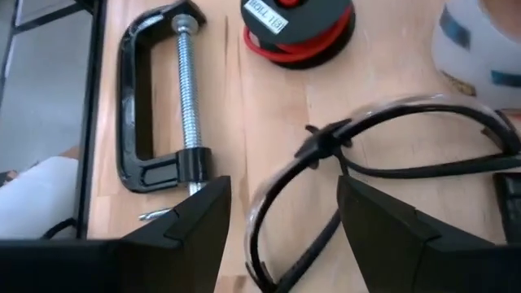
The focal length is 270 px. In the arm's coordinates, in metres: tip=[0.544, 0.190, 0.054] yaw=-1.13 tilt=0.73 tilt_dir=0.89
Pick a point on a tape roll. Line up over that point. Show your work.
Tape roll: pixel (476, 53)
Going straight down, the gripper lands at: (310, 200)
Error right in the picture ≈ 0.080 m
Error up in the picture ≈ 0.055 m
Picture right, in the arm's axes = (cos(yaw), sin(yaw)) = (cos(-1.13), sin(-1.13)) = (0.427, -0.904)
Picture up, in the arm's axes = (-sin(yaw), cos(yaw)) = (0.904, 0.427)
Move = error right × picture right + error up × picture up = 0.080 × (0.427, -0.904) + 0.055 × (0.904, 0.427) = (0.084, -0.049) m
Target = tip + move = (0.544, 0.190) + (0.084, -0.049) = (0.628, 0.141) m
Length of the move = √(0.084² + (-0.049)²) = 0.097 m
Already lined up (within 0.02 m)? 0.097 ≥ 0.02, so no
